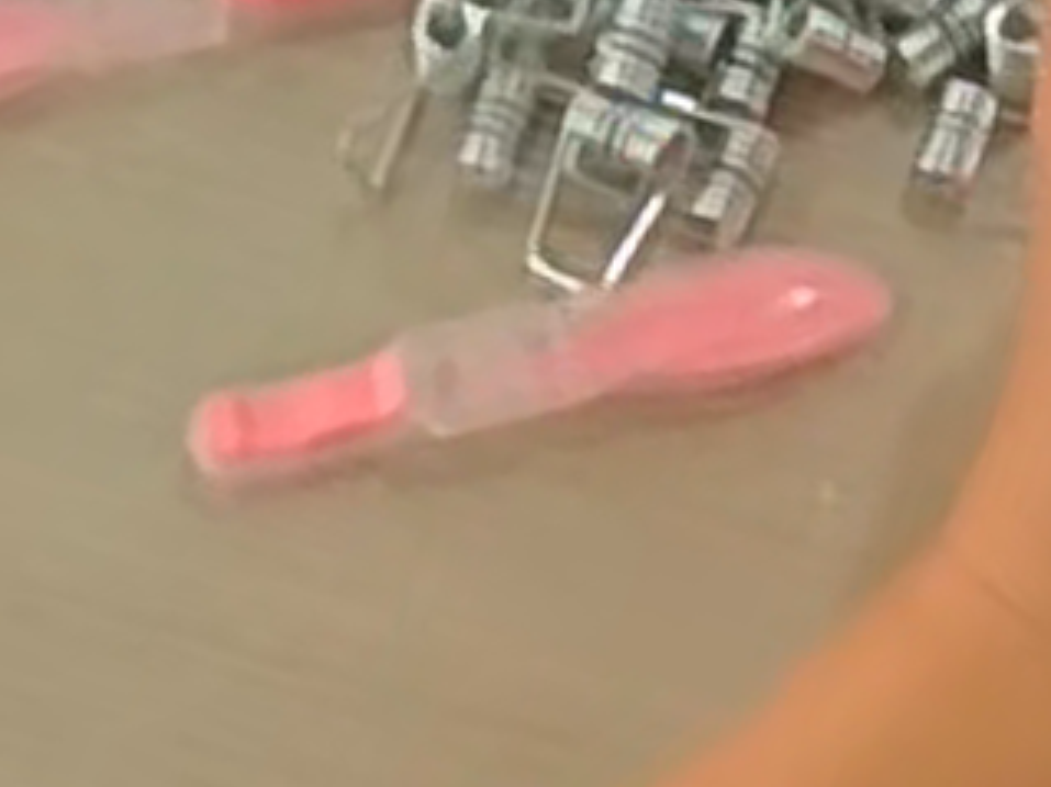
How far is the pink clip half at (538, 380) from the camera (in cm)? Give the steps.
Edges: (184, 442), (887, 287)
Actual size ≈ 8.4 cm
Size in the image = sqrt((887 - 184)^2 + (442 - 287)^2) = 720 px
Focal length ≈ 2650 px
Distance = focal length * actual size / size in the image = 2650 * 8.4 / 720 = 30.9 cm
